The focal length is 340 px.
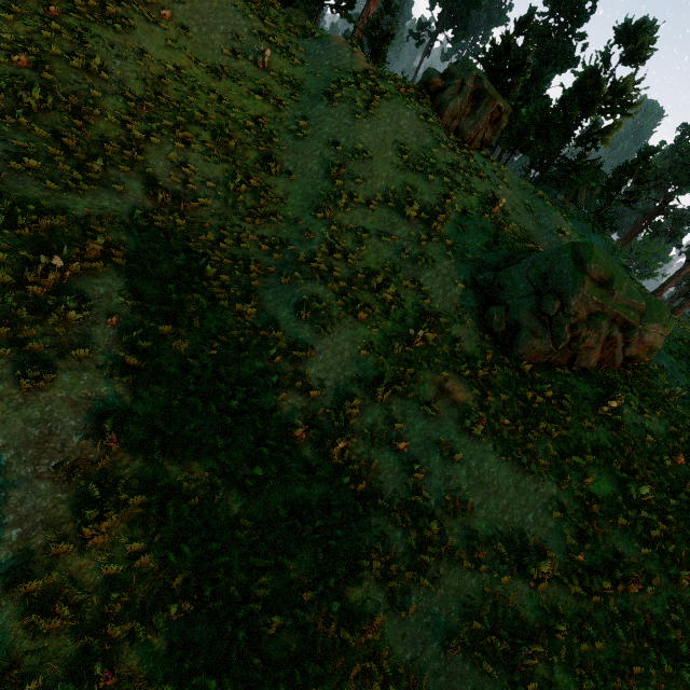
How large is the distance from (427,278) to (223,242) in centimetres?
681

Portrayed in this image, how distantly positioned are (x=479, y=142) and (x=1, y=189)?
739 inches

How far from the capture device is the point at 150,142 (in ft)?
34.2

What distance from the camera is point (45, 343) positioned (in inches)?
246

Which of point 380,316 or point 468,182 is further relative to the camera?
point 468,182

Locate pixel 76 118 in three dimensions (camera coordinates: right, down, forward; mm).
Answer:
(-7249, -6116, 9297)

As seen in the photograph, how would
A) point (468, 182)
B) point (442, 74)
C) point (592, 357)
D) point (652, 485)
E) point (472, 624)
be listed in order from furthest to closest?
point (442, 74), point (468, 182), point (592, 357), point (652, 485), point (472, 624)

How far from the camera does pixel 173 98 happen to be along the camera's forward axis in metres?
11.5

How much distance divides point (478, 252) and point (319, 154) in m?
6.95

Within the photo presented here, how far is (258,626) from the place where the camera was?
21.5ft

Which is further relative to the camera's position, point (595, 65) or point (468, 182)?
point (595, 65)

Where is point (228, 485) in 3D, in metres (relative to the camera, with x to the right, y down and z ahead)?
(-2.42, 2.91, 7.14)

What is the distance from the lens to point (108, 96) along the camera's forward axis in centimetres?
1022

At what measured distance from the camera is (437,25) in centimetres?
6322

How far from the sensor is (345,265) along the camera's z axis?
11500 mm

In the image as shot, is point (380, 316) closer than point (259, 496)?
No

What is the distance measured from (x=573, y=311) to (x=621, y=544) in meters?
6.38

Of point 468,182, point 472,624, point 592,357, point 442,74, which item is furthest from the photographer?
point 442,74

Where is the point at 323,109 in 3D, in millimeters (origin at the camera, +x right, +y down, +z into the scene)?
(-811, -9090, 13312)

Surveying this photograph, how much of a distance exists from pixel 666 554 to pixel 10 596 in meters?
13.8

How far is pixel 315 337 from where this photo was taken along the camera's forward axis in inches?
387

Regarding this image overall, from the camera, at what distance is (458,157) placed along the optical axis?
14.9m

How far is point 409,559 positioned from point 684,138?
264ft
